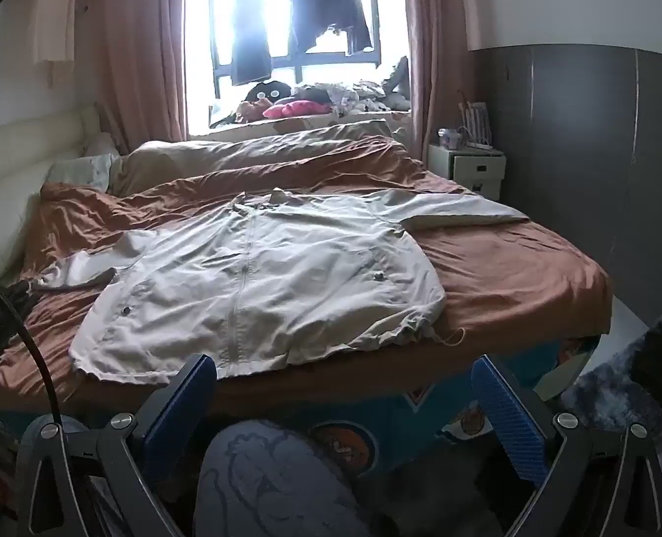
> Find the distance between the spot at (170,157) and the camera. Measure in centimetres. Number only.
133.7
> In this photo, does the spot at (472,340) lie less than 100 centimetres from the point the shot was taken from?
Yes
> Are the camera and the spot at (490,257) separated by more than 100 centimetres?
No
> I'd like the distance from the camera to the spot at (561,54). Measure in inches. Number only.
42.8
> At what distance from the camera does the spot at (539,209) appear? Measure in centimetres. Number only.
160.7
